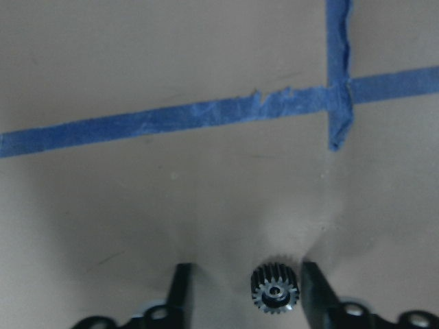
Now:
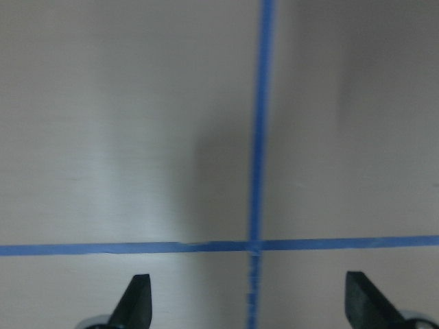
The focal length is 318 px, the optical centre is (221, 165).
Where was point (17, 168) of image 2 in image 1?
out of view
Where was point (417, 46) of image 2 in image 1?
out of view
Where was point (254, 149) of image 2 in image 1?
out of view
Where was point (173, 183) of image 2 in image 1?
out of view
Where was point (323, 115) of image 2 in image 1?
out of view
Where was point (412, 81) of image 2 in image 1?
out of view
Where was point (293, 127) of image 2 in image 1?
out of view
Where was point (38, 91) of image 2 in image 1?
out of view
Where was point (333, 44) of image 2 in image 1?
out of view
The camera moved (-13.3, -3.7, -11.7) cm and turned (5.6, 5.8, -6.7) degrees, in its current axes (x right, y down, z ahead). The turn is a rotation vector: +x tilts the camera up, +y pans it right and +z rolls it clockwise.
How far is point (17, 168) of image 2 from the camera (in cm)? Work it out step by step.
In image 1: out of view, so can't triangulate
Depth by eye ≈ 22.3 cm
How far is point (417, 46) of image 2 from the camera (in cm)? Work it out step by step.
In image 1: out of view, so can't triangulate
Depth by eye ≈ 21.2 cm
